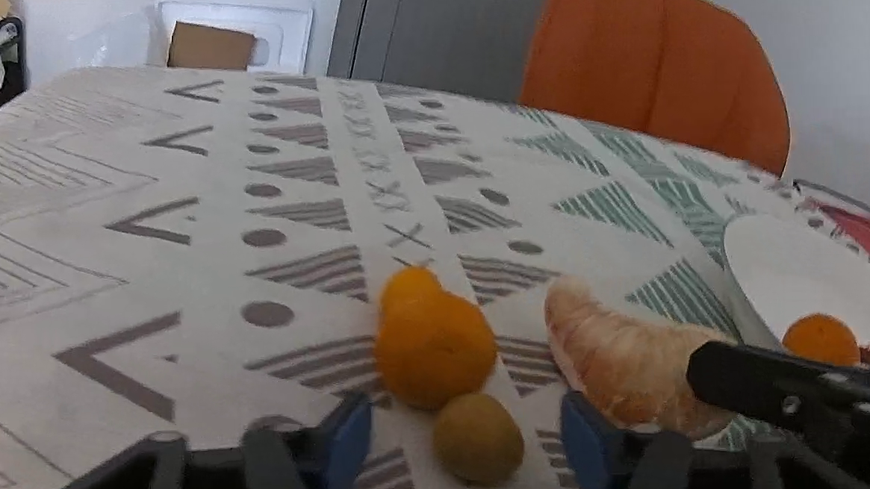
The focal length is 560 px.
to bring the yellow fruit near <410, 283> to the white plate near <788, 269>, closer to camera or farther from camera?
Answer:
Farther
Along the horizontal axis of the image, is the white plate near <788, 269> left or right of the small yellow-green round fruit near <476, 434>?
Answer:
Right
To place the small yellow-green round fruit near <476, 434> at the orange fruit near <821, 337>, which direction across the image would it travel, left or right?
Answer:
Right
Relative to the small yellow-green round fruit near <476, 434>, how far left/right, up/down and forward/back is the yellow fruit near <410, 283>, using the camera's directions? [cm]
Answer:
2.3cm left, then 4.2cm up, then 4.3cm forward
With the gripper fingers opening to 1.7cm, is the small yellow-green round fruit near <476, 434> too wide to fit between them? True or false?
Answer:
True
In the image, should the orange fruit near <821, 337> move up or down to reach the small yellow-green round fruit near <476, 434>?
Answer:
Down
